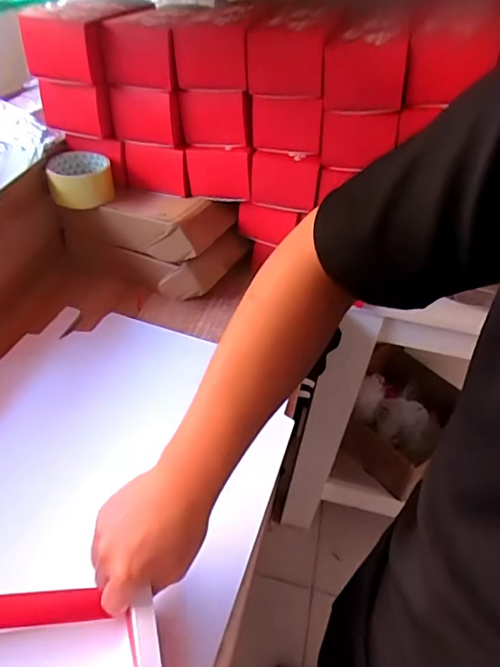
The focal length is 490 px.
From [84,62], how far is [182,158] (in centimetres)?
16.8

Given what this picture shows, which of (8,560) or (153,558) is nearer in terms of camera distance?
(153,558)

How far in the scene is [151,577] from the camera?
0.348 metres

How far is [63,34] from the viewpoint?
1.651 ft

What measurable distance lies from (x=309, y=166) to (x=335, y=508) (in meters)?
0.936

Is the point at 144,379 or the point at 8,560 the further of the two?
the point at 144,379

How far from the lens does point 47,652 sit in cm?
36.1

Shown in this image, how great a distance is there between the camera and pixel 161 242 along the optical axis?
645 millimetres

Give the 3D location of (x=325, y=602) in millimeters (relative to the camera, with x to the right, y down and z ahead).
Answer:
(185, 660, 1193)

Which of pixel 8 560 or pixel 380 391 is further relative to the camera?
pixel 380 391

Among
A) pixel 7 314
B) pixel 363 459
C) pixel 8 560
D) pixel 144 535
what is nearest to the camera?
pixel 144 535

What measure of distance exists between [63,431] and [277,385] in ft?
1.184

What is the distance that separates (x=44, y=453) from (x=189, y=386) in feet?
0.640

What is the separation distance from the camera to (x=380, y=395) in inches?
49.42

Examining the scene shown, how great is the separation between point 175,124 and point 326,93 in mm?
212

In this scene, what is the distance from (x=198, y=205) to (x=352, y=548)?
100.4 centimetres

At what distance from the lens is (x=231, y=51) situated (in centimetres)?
62.6

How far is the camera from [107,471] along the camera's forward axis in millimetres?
612

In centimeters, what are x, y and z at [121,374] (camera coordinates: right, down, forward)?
(-17.2, 5.5, 65.1)

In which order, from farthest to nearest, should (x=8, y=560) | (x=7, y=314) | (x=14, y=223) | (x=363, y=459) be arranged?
1. (x=363, y=459)
2. (x=7, y=314)
3. (x=14, y=223)
4. (x=8, y=560)

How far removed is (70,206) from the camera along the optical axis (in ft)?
2.107

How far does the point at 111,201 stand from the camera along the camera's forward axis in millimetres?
665

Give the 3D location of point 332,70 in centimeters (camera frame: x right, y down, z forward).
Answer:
(9.1, -29.1, 53.9)
